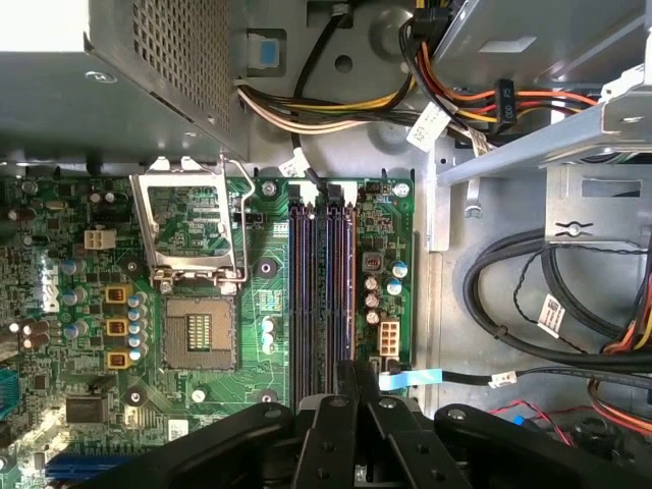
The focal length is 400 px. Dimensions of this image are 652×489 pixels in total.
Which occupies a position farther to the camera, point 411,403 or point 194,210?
point 194,210

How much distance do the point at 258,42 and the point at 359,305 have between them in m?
0.15

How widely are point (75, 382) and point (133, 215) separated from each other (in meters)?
0.10

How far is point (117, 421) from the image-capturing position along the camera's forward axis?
0.752 feet

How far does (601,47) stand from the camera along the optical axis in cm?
16.0

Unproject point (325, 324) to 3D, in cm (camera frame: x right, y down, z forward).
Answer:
(-0.1, 4.1, 22.1)

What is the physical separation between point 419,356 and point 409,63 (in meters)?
0.16

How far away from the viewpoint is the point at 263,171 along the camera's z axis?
8.98 inches

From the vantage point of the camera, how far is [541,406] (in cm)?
24.0

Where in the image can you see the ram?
(351, 295)

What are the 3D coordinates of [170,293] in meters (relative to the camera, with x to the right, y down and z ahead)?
(-0.087, 0.025, 0.222)

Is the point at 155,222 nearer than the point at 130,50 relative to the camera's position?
No

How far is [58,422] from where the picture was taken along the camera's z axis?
0.23 metres

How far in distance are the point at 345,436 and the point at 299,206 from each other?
131 millimetres

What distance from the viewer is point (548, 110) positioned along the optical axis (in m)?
0.22

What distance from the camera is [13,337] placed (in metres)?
0.22

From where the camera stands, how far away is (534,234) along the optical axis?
0.22 metres

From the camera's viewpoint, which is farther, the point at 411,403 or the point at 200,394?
the point at 200,394
